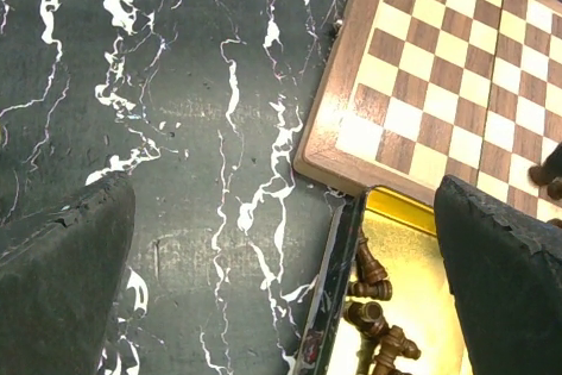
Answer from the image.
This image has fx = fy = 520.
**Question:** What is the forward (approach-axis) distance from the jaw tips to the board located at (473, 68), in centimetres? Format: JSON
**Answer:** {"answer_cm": 25.4}

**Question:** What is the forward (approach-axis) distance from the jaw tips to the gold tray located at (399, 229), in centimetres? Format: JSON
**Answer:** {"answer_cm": 11.2}

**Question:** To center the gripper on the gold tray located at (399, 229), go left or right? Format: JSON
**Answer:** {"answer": "right"}

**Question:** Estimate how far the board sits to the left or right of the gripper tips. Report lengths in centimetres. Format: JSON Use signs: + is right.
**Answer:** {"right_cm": 16.7}

